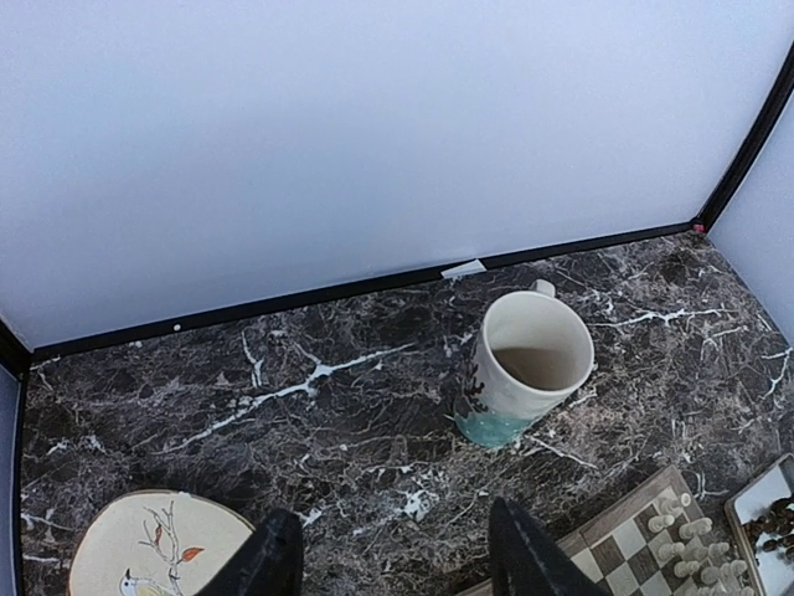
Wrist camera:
How far is the mug near (534,350) from the end of the gripper fingers?
=> 300 mm
For a straight-on approach to the board near (613,549), what lateral and vertical repositioning does the gripper need first?
=> 202 mm to the right and 241 mm down
How far forward until the jaws are level with the board near (613,549)?
=> 123 mm
